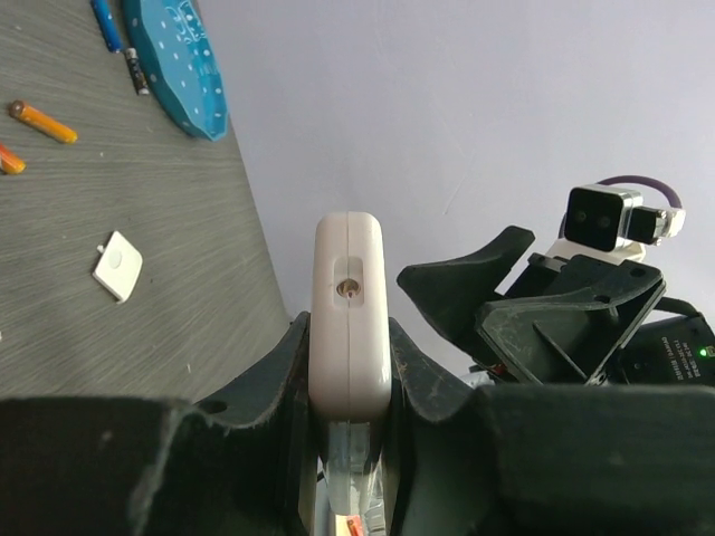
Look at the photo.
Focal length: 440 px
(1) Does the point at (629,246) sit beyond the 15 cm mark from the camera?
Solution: Yes
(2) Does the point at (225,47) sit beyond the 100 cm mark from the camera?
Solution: No
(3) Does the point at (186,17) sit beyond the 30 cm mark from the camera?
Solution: Yes
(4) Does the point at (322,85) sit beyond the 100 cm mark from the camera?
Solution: No
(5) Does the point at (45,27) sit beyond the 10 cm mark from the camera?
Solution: Yes
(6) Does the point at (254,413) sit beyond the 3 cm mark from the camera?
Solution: Yes
